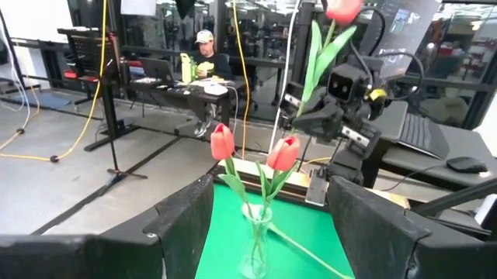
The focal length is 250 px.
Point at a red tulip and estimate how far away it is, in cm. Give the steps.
Location: (283, 154)
Edges: (276, 169), (292, 136)
Apparent size = √((292 - 276)² + (169 - 136)²) = 37 px
Actual size ≈ 4.3 cm
Depth = focal length × actual size / apparent size = 250 × 4.3 / 37 = 29.1 cm
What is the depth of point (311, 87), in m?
0.337
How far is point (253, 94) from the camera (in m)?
3.527
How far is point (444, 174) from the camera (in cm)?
76.8
